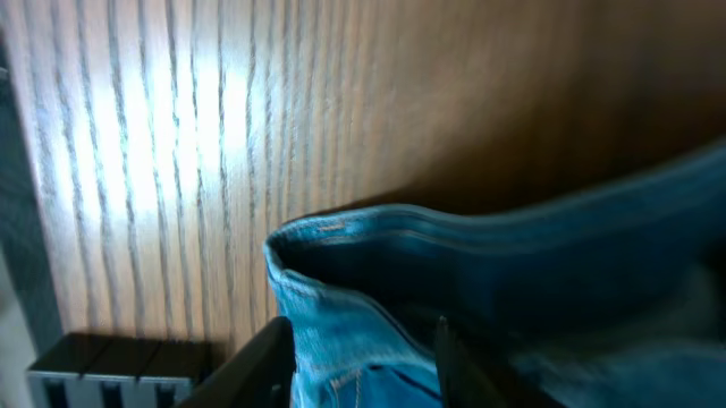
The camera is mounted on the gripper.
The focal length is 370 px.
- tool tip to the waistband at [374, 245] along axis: 3.7 centimetres
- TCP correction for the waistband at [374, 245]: right: 0.4 centimetres; up: 0.4 centimetres
